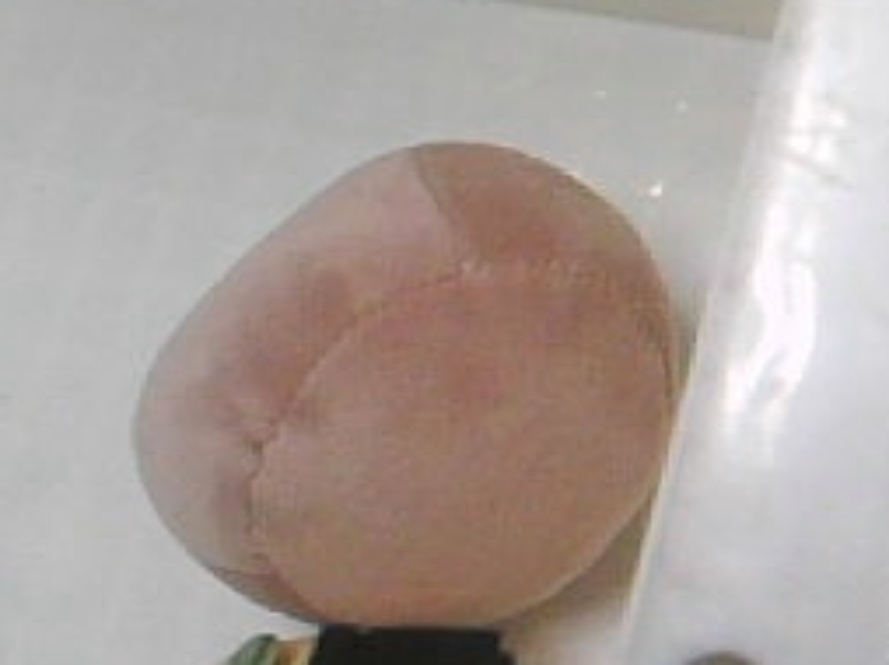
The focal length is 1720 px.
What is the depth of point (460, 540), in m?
0.281
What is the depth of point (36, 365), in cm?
37.1
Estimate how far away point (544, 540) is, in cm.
28.8
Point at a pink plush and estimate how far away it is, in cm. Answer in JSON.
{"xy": [428, 418], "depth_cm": 27.8}
